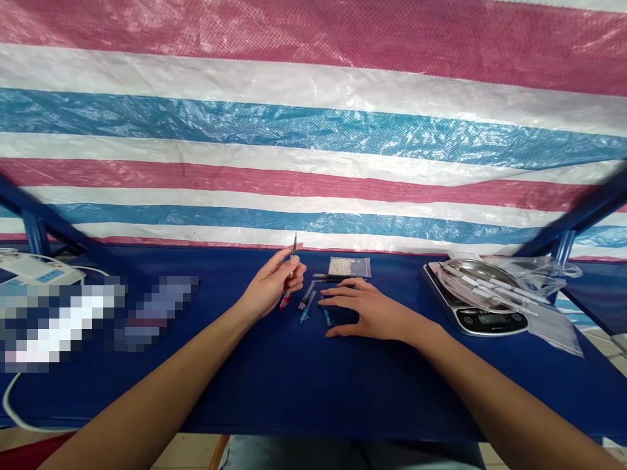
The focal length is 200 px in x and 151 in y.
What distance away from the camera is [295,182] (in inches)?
16.51

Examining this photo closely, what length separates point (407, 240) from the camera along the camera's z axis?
0.500m

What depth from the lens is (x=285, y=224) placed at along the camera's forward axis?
531 mm

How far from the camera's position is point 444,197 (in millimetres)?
404

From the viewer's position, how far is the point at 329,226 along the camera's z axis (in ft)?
1.655

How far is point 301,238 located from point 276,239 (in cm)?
6.8

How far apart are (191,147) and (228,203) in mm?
157

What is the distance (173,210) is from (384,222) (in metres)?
0.519

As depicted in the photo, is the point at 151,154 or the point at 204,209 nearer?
the point at 151,154

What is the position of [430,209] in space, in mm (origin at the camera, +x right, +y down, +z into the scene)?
(269, -77, 443)

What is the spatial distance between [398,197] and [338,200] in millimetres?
127

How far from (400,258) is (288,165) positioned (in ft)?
1.354

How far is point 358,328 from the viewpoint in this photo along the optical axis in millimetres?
328

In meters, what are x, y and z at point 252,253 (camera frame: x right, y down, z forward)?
(-0.161, 0.065, 0.567)

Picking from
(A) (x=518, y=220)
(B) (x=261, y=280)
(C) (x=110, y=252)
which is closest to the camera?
(B) (x=261, y=280)

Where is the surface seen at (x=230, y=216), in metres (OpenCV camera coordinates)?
(-0.206, -0.060, 0.533)

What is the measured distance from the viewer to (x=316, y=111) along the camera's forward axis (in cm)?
31.8

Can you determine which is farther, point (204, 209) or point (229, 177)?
point (204, 209)

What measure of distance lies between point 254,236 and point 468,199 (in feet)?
1.694

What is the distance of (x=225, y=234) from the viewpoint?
566 mm

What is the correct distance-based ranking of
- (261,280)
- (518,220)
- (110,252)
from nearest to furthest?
(261,280) → (518,220) → (110,252)

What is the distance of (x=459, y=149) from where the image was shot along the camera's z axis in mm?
313

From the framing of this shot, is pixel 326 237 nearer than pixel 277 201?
No
